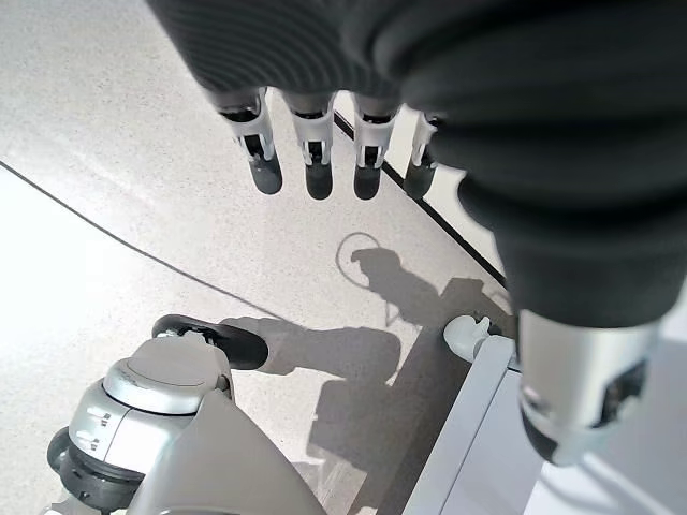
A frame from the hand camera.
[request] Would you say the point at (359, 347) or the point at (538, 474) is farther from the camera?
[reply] the point at (359, 347)
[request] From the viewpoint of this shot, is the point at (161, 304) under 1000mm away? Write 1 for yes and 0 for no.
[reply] 1
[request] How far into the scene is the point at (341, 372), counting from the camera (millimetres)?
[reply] about 734mm
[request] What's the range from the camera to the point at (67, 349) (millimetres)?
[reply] about 545mm
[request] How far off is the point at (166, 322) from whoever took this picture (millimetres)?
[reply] about 562mm
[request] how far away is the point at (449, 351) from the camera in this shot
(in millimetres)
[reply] about 832mm
